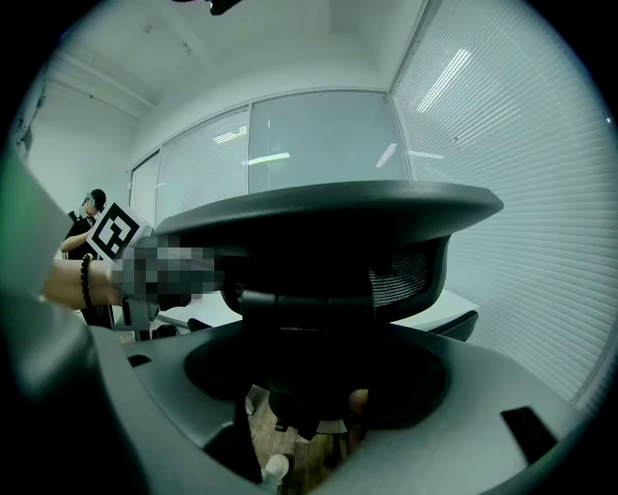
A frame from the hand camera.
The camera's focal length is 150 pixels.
The distance between the lens and the spot at (402, 143) is 36.2 inches.
The depth of the spot at (219, 135) is 40.8 inches.
The distance from the camera to the spot at (249, 156) is 40.4 inches.
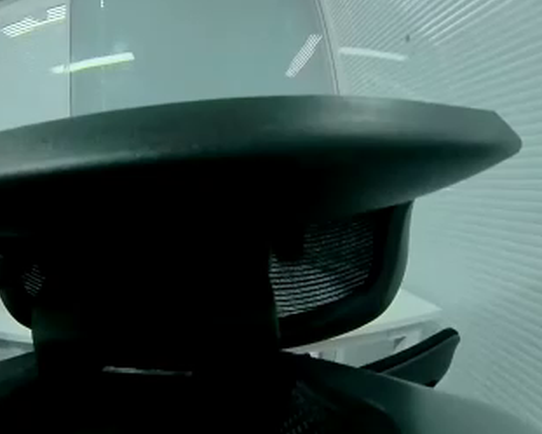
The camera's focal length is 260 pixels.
The distance between the lens and the spot at (81, 75) is 35.9 inches.
The depth of the spot at (63, 107) is 35.1 inches.
The distance from the camera to the spot at (269, 9) is 45.7 inches.
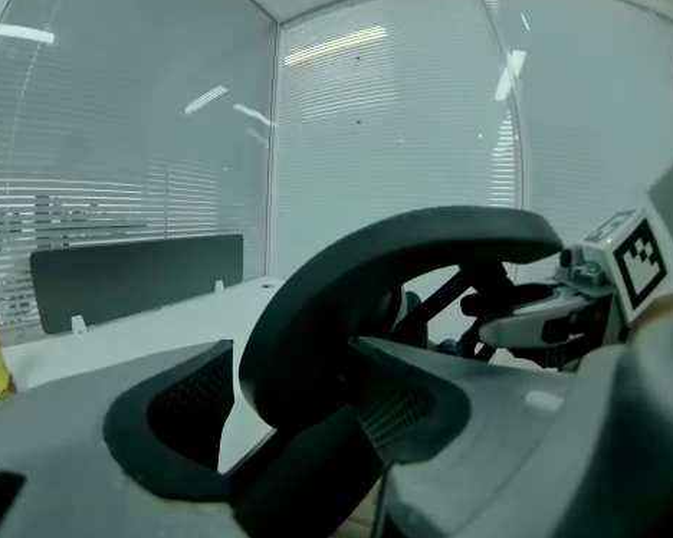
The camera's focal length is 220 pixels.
The distance between the lens and the spot at (276, 363) is 3.4 inches.
The depth of the spot at (230, 146) is 31.0 inches.
The distance from the camera to the spot at (145, 102) is 15.9 inches.
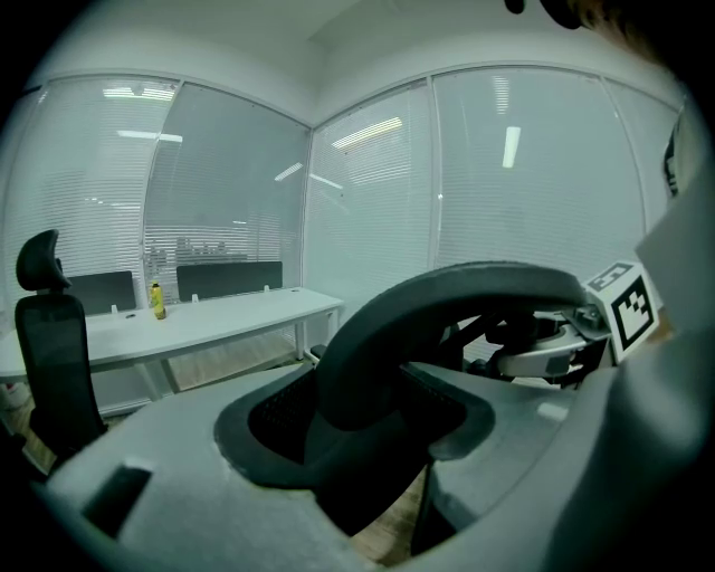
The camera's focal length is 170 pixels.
The distance between the lens and the spot at (343, 247) is 48.6 inches.
The depth of the spot at (409, 131) is 33.1 inches.
The distance from the camera to the spot at (235, 267) is 42.1 inches.
